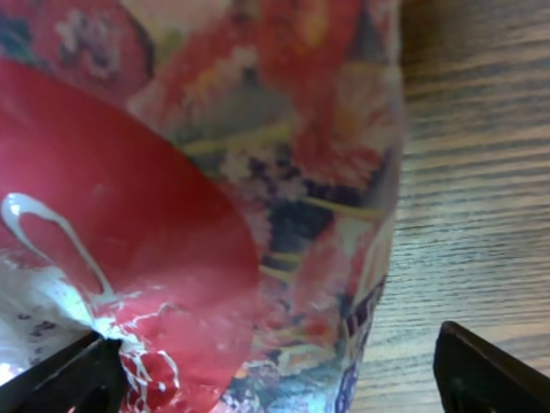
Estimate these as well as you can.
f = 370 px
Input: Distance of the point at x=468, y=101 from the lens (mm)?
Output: about 87 millimeters
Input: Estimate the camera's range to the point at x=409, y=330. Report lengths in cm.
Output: about 13.4 centimeters
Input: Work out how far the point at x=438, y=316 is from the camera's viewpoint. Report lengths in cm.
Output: about 12.8 centimeters
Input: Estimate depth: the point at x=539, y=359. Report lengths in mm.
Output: about 134 millimeters
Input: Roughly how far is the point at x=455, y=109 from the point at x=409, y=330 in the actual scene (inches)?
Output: about 3.3 inches
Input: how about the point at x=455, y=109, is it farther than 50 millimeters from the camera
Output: yes
